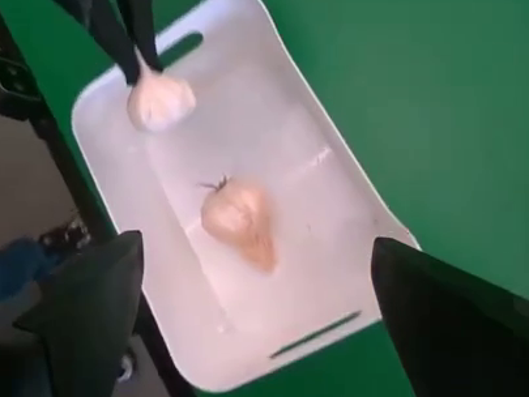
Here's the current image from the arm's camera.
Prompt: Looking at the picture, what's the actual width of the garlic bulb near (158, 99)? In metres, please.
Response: roughly 0.028 m

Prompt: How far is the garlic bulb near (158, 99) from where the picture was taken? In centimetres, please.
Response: roughly 20.1 cm

